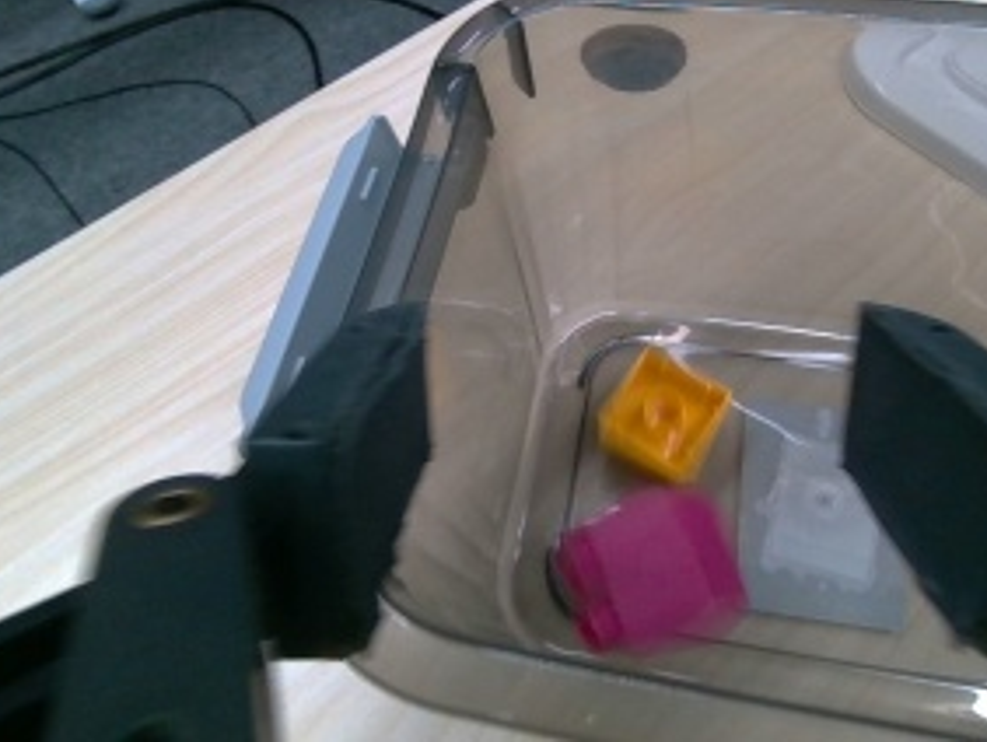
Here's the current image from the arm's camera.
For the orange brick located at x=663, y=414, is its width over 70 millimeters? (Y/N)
N

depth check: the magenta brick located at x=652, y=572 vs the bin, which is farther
magenta brick

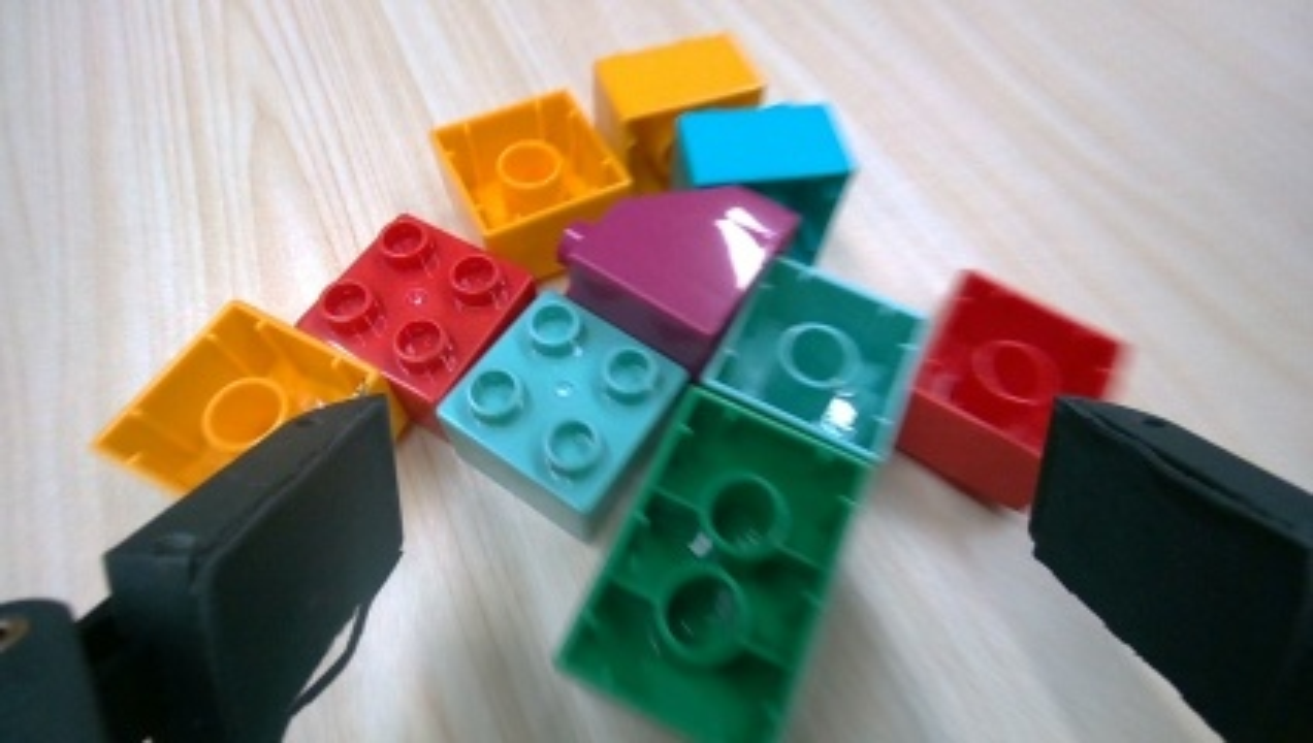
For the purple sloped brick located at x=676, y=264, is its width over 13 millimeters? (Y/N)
Y

